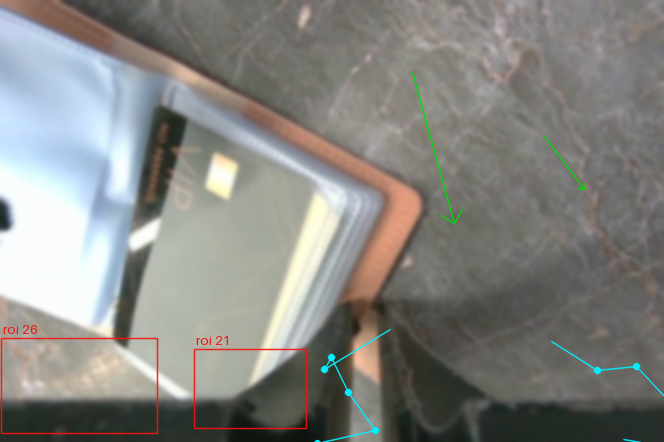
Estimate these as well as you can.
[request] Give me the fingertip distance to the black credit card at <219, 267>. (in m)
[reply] 0.045 m.
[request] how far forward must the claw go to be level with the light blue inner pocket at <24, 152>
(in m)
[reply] 0.037 m.
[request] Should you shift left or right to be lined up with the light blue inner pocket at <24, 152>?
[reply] Left.
